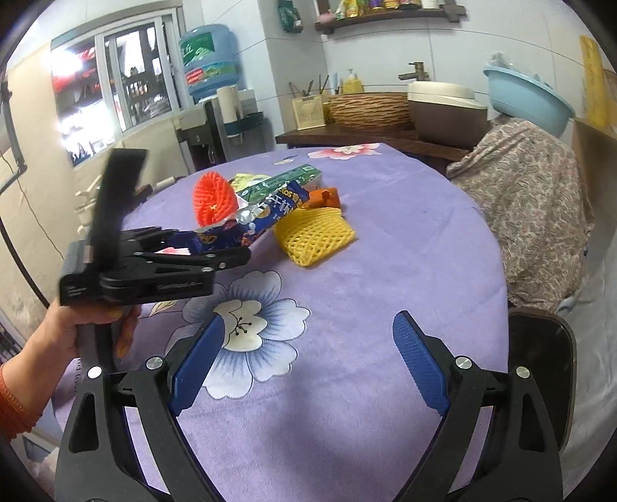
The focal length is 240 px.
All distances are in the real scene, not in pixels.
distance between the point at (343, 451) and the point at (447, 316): 0.130 metres
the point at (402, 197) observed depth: 0.307 metres
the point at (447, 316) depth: 0.164 metres
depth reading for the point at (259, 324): 0.196 metres
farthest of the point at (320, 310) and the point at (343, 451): the point at (320, 310)
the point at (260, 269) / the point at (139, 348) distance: 0.164 metres
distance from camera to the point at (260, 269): 0.256 metres
